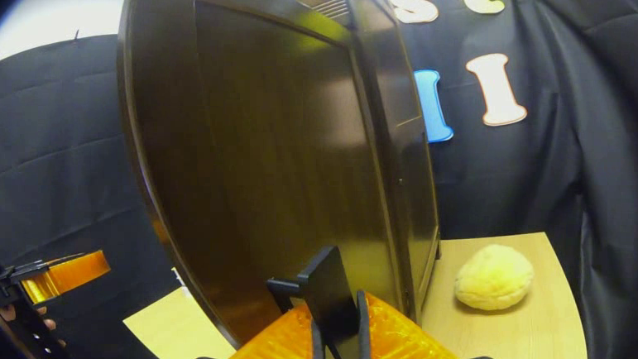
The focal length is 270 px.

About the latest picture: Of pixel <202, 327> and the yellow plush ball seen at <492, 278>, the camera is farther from pixel <202, 327>.
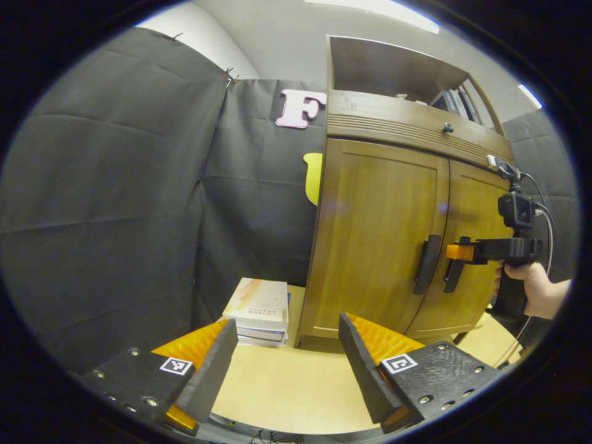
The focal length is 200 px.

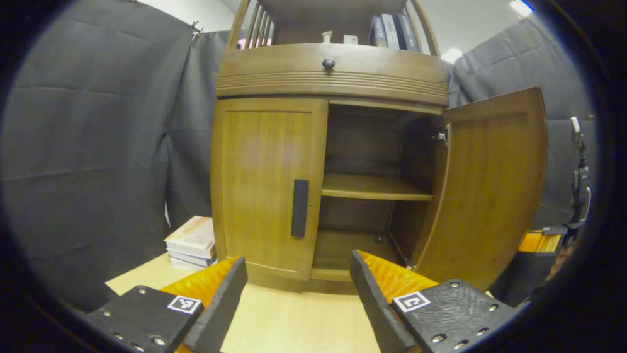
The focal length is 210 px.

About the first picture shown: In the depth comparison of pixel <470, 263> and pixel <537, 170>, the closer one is pixel <470, 263>.
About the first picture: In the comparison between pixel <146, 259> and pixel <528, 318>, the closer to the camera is pixel <528, 318>.
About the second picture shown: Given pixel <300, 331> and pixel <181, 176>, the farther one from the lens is pixel <181, 176>.
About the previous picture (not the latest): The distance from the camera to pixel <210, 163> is 0.91m.
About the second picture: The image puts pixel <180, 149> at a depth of 0.72m.
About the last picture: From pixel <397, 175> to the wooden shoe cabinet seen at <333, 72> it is 0.56m.
